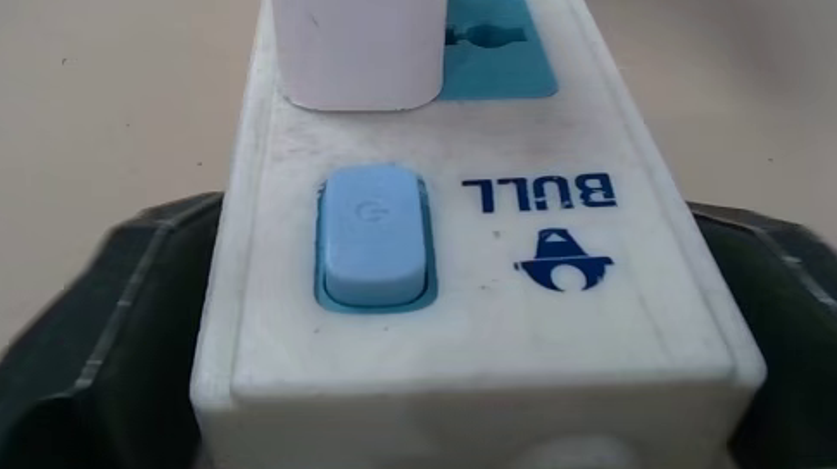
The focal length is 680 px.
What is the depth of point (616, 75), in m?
0.10
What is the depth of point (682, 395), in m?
0.07
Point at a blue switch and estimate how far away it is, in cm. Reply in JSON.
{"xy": [373, 254], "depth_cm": 7.1}
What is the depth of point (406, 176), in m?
0.08
